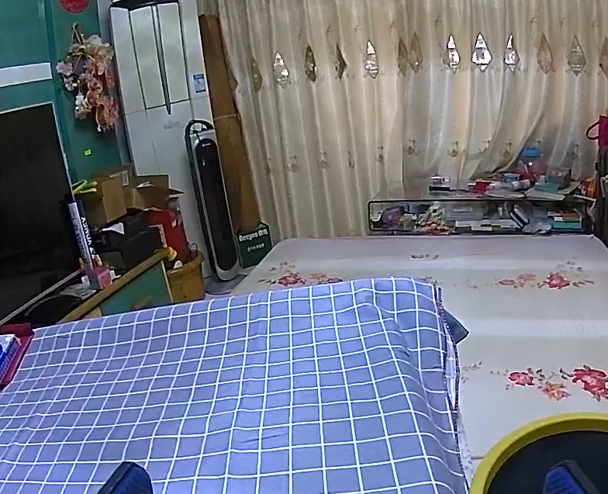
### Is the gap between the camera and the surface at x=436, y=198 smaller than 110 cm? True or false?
False

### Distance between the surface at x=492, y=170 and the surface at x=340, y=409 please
About 2664 mm

